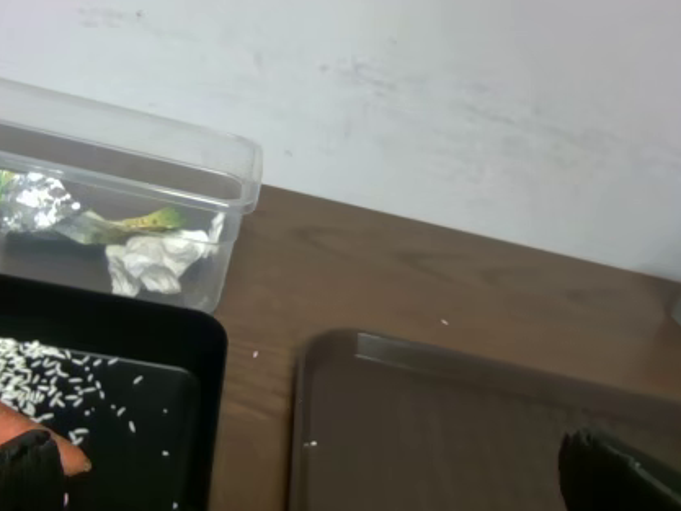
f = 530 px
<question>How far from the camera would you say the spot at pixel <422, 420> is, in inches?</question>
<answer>14</answer>
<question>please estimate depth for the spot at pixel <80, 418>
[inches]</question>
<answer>11</answer>
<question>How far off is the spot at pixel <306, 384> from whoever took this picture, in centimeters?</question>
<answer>35</answer>
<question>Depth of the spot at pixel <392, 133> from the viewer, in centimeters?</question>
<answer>60</answer>
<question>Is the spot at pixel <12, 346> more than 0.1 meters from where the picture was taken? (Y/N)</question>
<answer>Y.</answer>
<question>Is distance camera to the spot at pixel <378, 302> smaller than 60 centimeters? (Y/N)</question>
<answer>Y.</answer>
